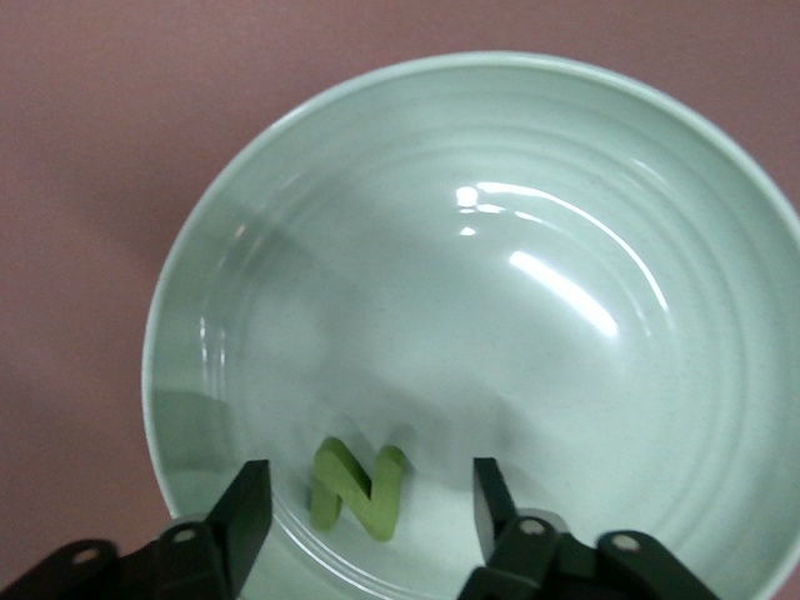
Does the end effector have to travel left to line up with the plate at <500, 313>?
no
